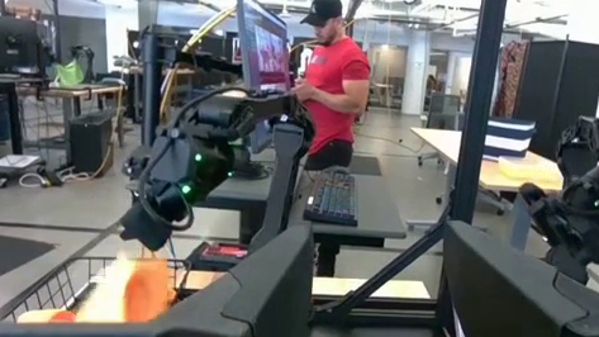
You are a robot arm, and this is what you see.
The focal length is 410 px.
which is nearer, the point at (x=427, y=62) or the point at (x=522, y=146)
A. the point at (x=427, y=62)
B. the point at (x=522, y=146)
-> B
which is nearer, the point at (x=551, y=114) or the point at (x=5, y=299)
A. the point at (x=551, y=114)
B. the point at (x=5, y=299)
-> B
which is nearer, the point at (x=143, y=18) or the point at (x=238, y=254)
A. the point at (x=238, y=254)
B. the point at (x=143, y=18)
-> A
I want to know how far the point at (x=542, y=162) is from the camera.
A. 4.9 ft
B. 21.0 ft
C. 8.0 ft
D. 13.0 ft
-> C
Please compute the straight-line distance between the point at (x=542, y=162) and the point at (x=427, y=62).
A. 10.5 ft
B. 18.9 ft
C. 5.8 ft
D. 34.2 ft
-> A
If you stretched a string from the point at (x=238, y=254) straight to the point at (x=5, y=299), how long would it be?
A. 4.3 ft
B. 7.6 ft
-> A
